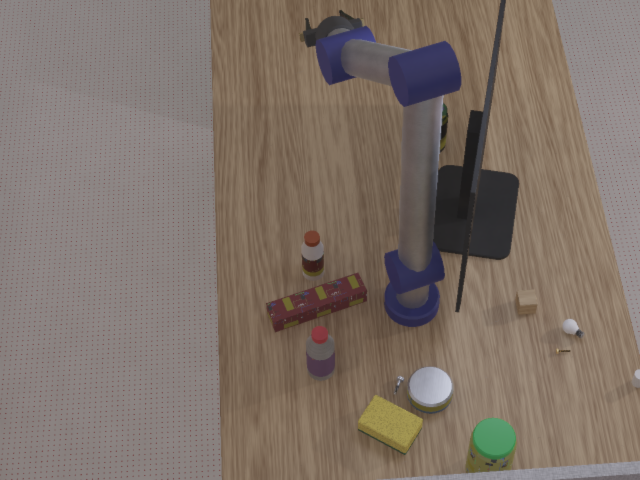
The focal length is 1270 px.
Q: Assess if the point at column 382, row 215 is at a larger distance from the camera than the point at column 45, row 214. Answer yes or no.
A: No
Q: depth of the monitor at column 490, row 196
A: 260 centimetres
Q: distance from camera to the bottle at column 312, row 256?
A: 243 centimetres
